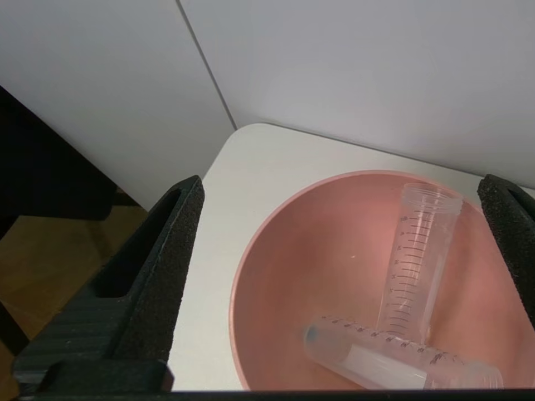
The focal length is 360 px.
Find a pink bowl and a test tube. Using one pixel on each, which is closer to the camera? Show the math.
Pink bowl: pixel (312, 269), depth ≈ 24.6 cm
Test tube: pixel (431, 205), depth ≈ 21.2 cm
Depths: 21.2 < 24.6
Closer: test tube
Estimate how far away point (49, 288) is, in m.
1.132
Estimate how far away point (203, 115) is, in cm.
36.6
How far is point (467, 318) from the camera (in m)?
0.207
